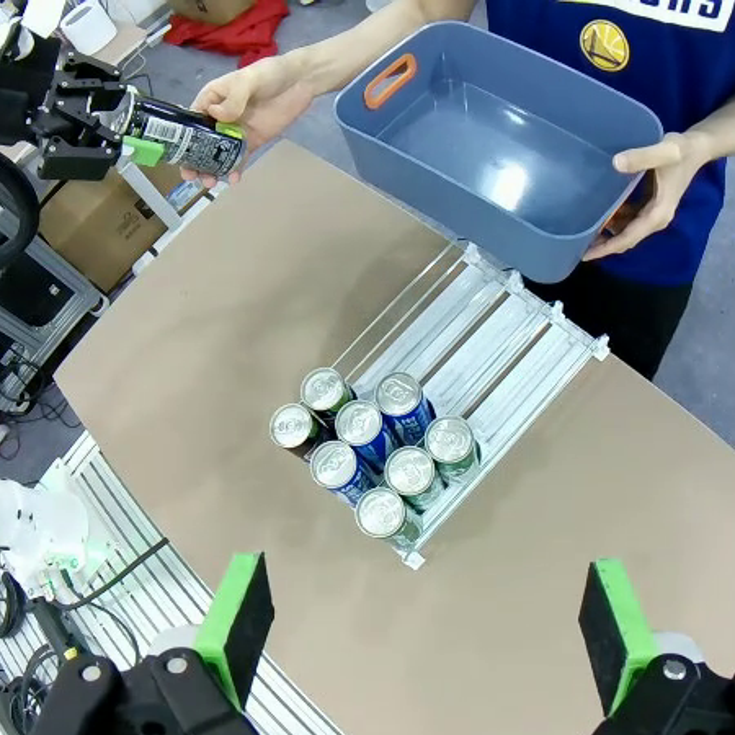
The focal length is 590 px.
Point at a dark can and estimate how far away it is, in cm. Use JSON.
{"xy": [402, 399], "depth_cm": 62.8}
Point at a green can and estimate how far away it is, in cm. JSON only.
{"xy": [453, 445], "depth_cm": 60.5}
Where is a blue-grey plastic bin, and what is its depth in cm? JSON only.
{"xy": [471, 126], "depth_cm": 60.5}
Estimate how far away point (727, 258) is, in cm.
171.7
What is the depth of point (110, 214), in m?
1.797
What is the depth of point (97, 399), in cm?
86.1
